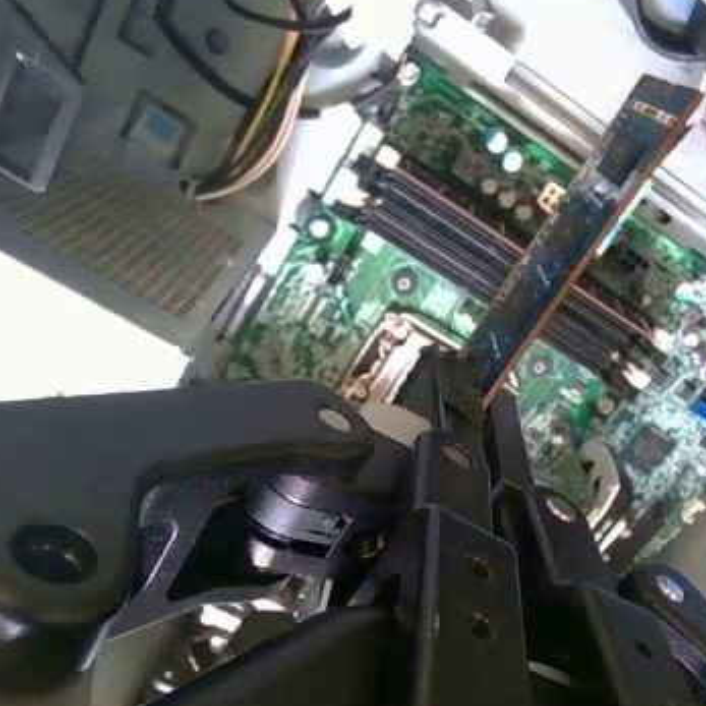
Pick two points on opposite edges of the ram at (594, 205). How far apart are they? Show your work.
Real size ≈ 6.3 cm
Edge pixels: (477, 383), (676, 84)
Size in pixels = sqrt((676 - 477)^2 + (383 - 84)^2) = 359 px
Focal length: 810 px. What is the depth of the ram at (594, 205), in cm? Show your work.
Depth = focal length * real size / size in pixels = 810 * 6.3 / 359 = 14.2 cm
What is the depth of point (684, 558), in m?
0.417
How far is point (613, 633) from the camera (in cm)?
9.1
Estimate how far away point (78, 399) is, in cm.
8.6
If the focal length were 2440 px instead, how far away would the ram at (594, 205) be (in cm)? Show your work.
Depth = focal length * real size / size in pixels = 2440 * 6.3 / 359 = 42.8 cm
